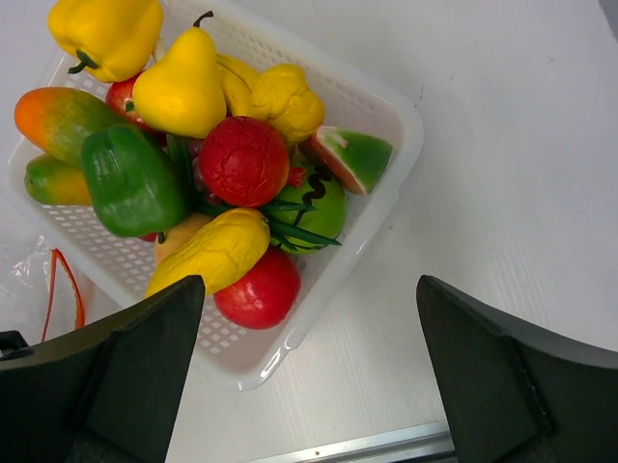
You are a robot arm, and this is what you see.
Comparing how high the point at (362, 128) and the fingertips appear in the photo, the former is higher.
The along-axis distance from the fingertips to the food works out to 4.9 in.
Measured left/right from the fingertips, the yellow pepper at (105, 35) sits 6.7 in to the left.
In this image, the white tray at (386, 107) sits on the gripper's right.
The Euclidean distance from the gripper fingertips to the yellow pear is 8.9 in.
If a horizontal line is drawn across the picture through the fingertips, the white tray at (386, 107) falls above it.
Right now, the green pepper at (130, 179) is 8.0 in from the gripper tips.
